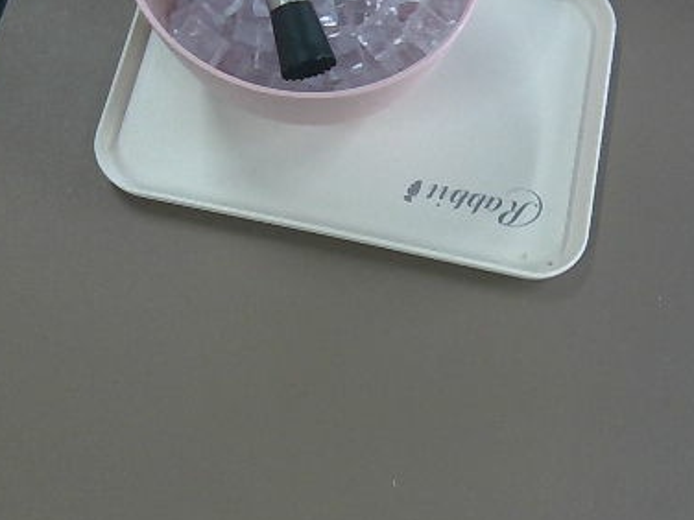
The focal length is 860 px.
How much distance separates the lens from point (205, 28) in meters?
0.517

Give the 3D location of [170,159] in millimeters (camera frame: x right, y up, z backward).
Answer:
(-107, 61, -544)

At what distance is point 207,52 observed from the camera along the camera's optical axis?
0.512m

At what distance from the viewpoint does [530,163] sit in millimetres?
551

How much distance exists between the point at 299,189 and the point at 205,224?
6.1cm

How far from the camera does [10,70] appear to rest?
56.5cm

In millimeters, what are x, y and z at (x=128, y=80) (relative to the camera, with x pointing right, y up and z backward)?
(-136, 112, -561)

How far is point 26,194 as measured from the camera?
0.537m

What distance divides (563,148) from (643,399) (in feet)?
0.556

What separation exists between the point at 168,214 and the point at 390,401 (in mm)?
176

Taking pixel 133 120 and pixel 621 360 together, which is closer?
pixel 621 360

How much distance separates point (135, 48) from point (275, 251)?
0.160 meters

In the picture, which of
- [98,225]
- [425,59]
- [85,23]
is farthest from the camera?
[85,23]

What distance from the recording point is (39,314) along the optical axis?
0.512m

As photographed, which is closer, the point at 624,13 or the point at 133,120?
the point at 133,120

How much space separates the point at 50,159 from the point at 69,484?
0.648ft

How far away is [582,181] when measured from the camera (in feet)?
1.791

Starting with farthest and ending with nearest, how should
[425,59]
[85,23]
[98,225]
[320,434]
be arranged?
1. [85,23]
2. [98,225]
3. [320,434]
4. [425,59]

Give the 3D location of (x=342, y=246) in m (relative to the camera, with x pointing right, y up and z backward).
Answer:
(-0.003, 0.008, -0.532)

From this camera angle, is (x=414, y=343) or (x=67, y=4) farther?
(x=67, y=4)

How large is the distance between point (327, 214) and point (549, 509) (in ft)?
0.725

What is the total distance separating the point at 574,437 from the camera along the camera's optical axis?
494mm

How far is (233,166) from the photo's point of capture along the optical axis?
0.543m
